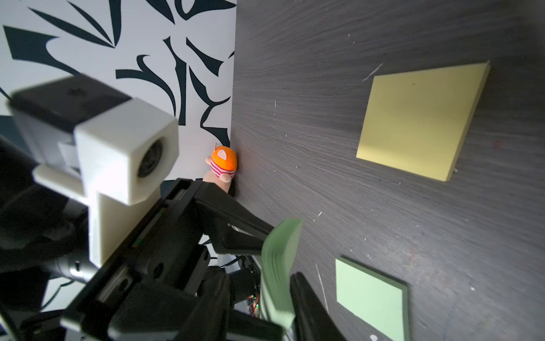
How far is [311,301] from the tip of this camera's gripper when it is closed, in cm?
3.0

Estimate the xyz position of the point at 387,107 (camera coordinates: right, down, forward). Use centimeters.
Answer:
(11.8, -5.7, 18.0)

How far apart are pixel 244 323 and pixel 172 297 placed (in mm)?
39

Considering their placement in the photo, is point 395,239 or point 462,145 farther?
point 395,239

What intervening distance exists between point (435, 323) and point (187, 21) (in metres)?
0.707

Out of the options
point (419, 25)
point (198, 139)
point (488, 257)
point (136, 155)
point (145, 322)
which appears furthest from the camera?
point (198, 139)

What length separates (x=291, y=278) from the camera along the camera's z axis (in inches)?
3.63

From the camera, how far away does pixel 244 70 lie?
0.497 metres

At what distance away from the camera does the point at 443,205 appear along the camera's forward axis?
156mm

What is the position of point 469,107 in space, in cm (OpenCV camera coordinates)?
(14.6, -4.2, 13.4)

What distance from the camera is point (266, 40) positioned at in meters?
0.391

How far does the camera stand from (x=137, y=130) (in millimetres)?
74

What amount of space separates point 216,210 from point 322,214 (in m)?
0.183

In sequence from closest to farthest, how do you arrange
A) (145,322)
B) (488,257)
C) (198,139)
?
(145,322) < (488,257) < (198,139)

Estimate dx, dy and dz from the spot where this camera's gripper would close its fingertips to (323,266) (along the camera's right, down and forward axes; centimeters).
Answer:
(8.8, 7.9, 18.4)

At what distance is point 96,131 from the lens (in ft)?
0.213

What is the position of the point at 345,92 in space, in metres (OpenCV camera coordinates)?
(0.101, -0.090, 0.232)

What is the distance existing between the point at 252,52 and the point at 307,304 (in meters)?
0.492

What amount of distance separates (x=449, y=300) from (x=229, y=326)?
0.597 feet

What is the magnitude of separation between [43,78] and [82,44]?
4.31 inches

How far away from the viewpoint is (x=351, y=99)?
0.226 m

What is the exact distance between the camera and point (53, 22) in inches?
15.94

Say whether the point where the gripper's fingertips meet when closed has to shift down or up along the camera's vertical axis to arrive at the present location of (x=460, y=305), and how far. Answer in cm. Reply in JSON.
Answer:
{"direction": "down", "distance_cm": 4.7}

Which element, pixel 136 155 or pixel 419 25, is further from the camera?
pixel 419 25

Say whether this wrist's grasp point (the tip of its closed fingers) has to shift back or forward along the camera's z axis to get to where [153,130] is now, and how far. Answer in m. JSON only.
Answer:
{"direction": "back", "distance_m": 0.018}

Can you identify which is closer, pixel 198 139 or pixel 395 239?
pixel 395 239

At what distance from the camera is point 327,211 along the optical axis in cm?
26.6
